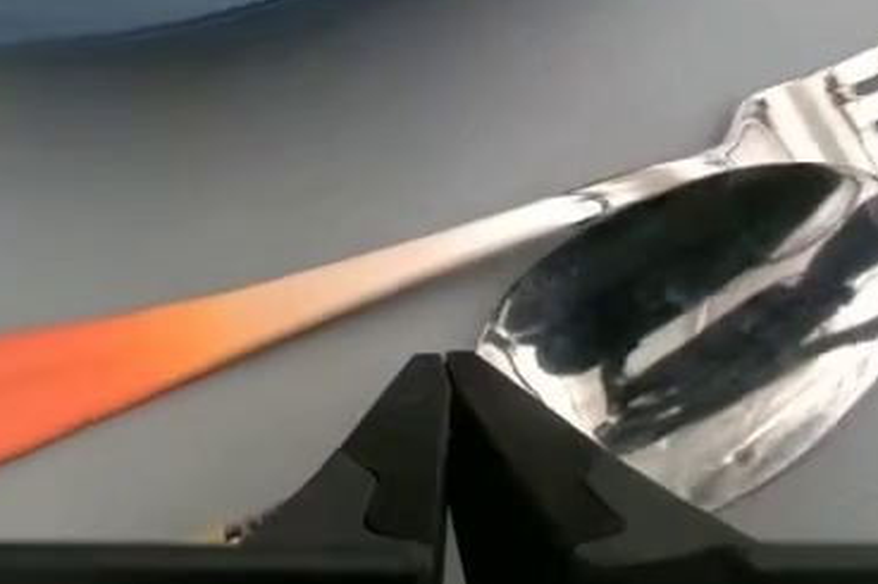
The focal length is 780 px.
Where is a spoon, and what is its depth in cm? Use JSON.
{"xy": [702, 330], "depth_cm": 11.0}
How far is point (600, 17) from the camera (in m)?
0.133
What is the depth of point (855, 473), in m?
0.104
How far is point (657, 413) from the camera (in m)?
0.108
